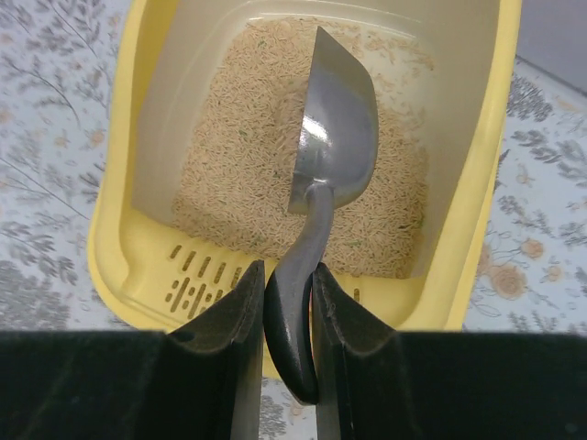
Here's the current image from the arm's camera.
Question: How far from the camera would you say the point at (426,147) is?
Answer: 34.0 cm

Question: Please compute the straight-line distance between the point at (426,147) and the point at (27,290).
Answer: 41.3 cm

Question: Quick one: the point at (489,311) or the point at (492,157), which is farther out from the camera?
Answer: The point at (489,311)

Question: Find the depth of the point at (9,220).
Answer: 36.7 cm

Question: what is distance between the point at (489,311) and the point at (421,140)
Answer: 16.7 cm

